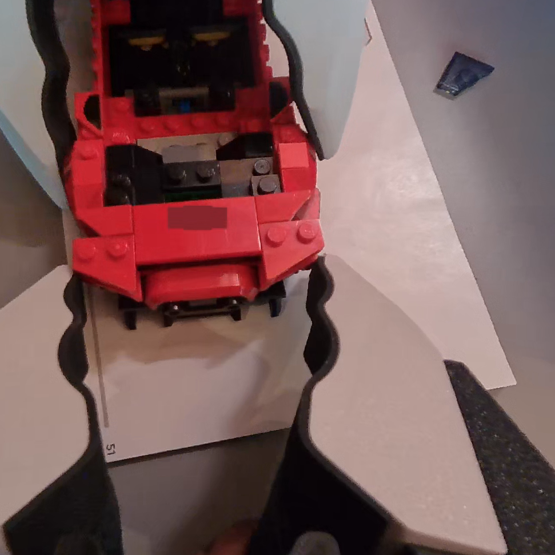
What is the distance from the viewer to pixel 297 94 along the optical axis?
0.132 m

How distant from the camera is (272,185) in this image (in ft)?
0.426

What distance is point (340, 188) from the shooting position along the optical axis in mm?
168

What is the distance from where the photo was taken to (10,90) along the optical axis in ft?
0.382

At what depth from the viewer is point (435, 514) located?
0.066 meters

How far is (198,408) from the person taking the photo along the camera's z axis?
0.446 feet

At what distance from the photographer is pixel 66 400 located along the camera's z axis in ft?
0.244

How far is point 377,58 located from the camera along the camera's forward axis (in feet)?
0.616

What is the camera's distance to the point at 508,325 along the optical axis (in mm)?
162
